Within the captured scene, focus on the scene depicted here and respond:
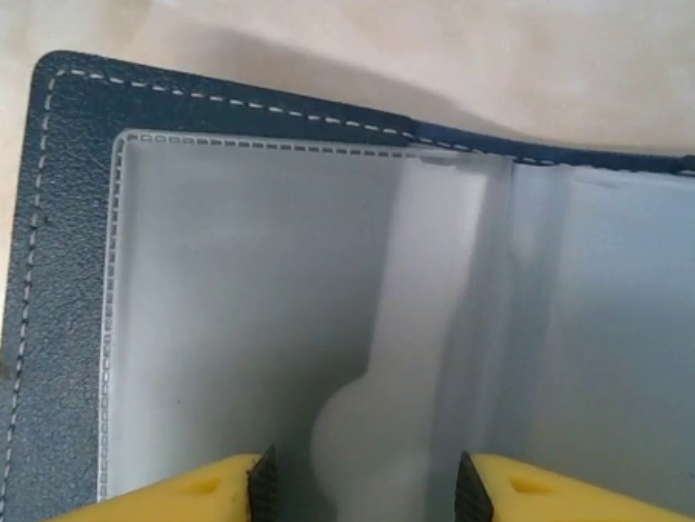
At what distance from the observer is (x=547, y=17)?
102 millimetres

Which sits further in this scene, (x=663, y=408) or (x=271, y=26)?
(x=271, y=26)

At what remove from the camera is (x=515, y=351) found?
0.095 meters

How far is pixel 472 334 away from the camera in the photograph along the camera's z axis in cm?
9.5

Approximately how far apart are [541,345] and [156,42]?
0.096 metres

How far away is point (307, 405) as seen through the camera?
98 millimetres

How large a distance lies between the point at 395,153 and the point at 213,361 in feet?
0.146

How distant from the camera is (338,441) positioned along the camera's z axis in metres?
0.098

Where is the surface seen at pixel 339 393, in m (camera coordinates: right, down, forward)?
(-0.001, 0.021, 0.098)

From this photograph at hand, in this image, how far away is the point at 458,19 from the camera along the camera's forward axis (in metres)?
0.107

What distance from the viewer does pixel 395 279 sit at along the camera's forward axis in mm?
96

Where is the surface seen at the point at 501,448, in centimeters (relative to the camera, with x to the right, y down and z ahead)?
(2.5, 3.0, 9.6)

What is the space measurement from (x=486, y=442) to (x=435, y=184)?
4.2 centimetres

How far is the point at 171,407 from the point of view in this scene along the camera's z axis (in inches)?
3.92

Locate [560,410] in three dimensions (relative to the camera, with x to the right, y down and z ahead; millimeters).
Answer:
(33, 23, 94)

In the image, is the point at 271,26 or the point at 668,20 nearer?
the point at 668,20

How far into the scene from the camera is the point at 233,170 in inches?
3.86

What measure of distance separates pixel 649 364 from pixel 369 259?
0.150 feet

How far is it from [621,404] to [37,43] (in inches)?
5.39

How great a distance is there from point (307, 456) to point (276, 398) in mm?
11
